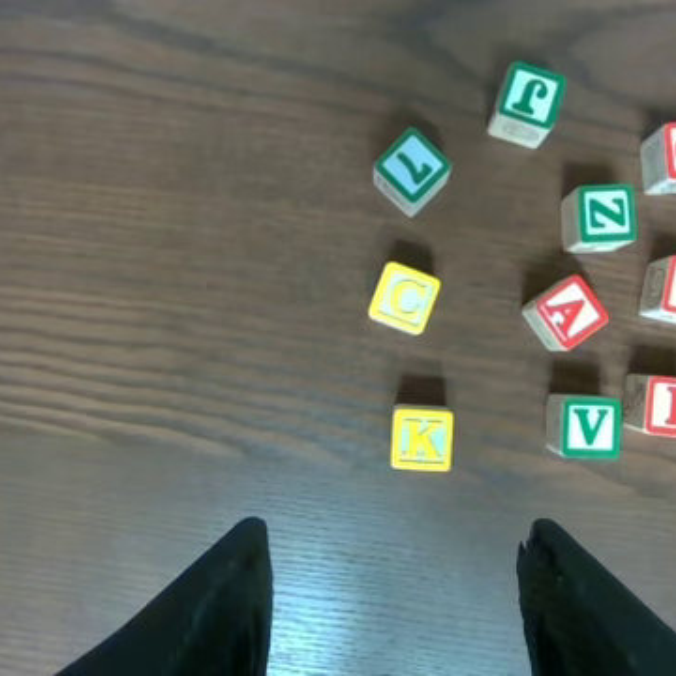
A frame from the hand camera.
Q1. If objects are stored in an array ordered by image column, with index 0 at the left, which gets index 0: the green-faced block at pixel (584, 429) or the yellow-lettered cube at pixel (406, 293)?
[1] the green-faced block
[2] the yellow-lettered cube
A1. 2

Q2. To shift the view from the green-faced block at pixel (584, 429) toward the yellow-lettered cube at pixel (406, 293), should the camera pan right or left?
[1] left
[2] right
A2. 1

